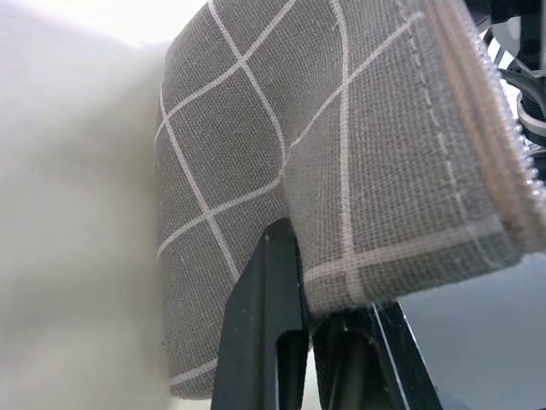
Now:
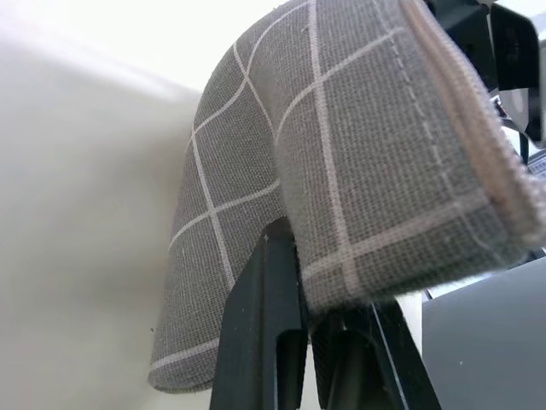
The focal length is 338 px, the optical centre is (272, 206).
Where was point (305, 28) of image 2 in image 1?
moved
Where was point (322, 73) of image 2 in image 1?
moved
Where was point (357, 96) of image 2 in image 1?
moved
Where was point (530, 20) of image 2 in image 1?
out of view
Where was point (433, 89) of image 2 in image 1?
moved
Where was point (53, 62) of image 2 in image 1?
out of view
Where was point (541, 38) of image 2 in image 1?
out of view
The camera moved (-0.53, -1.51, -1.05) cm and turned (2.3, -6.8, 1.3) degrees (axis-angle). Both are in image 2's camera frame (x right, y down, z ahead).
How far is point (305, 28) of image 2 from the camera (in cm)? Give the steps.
Same point in image 1: it moved, so can't triangulate
Estimated depth ≈ 8.9 cm
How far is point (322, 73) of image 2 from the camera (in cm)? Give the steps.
Same point in image 1: it moved, so can't triangulate
Estimated depth ≈ 7.8 cm
